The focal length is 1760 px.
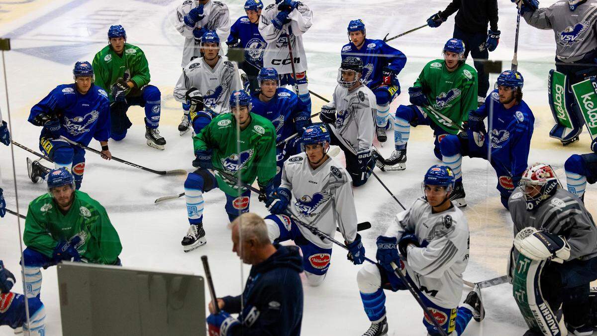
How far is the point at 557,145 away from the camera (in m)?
9.34

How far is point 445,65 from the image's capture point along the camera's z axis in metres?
10.7

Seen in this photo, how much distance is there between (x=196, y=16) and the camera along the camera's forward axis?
13461 mm

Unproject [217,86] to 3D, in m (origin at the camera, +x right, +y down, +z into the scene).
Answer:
(-0.47, -0.47, 10.22)

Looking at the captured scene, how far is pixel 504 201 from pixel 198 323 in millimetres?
2070

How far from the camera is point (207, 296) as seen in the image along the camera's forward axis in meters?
6.63

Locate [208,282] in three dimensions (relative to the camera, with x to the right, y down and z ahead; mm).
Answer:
(-339, 431, 6590)

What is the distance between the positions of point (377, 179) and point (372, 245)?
3.59 feet

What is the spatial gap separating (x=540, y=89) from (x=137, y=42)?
7.53m

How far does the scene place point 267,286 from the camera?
6.07 meters

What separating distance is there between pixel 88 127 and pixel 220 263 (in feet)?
11.8

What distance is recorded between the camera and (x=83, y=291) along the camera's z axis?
663cm

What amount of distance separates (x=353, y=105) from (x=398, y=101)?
99.7 inches

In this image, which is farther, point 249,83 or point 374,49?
point 374,49

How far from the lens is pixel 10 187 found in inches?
334

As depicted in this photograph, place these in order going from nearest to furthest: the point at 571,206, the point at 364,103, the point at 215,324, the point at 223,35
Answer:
1. the point at 215,324
2. the point at 571,206
3. the point at 364,103
4. the point at 223,35

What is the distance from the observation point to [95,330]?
667 centimetres

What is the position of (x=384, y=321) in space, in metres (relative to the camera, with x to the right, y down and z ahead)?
(0.39, 0.69, 7.90)

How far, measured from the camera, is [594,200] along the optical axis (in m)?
9.46

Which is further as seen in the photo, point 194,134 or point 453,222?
point 194,134

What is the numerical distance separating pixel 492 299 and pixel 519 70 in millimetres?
1102

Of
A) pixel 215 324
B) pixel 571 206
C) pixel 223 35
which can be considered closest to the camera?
pixel 215 324

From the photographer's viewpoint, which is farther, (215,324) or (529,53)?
(529,53)
